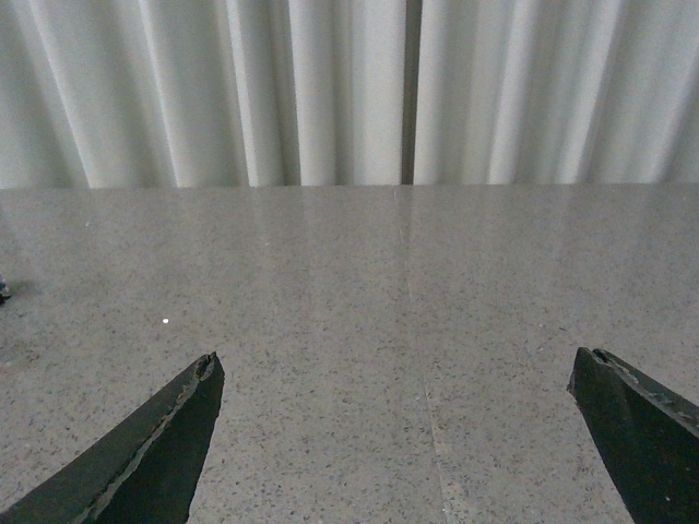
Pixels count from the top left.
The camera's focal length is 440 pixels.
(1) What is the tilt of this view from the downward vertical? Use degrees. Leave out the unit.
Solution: 61
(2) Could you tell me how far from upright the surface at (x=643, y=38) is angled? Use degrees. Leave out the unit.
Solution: 4
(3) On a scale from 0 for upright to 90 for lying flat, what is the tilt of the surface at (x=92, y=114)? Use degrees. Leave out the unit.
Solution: 4
